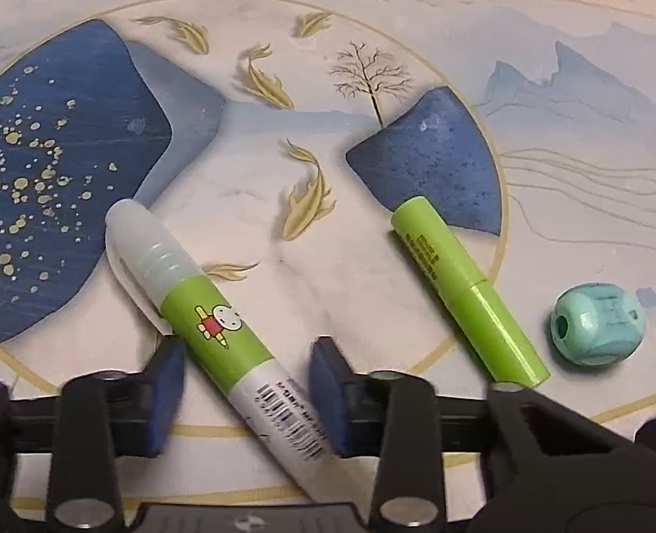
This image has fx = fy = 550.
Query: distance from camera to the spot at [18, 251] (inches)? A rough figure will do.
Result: 7 in
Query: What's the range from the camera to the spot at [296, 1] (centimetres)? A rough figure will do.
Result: 30 cm
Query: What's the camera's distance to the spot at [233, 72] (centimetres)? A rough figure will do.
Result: 26 cm
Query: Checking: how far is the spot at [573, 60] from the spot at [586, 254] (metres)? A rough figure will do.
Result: 0.16 m
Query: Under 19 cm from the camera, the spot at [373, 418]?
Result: yep
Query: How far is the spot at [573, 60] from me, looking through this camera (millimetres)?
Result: 320 mm
